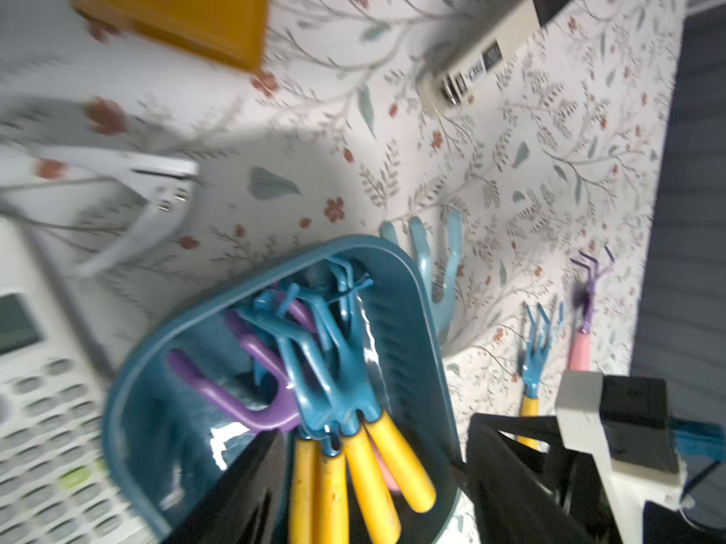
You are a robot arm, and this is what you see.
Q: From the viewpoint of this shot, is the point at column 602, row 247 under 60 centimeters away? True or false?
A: true
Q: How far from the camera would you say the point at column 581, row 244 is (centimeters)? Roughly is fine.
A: about 40 centimeters
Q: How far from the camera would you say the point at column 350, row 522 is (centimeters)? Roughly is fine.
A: about 24 centimeters
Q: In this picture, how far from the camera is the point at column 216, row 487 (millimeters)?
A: about 71 millimeters
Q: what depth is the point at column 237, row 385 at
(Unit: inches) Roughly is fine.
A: about 8 inches
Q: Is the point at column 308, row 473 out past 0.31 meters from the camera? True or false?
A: false
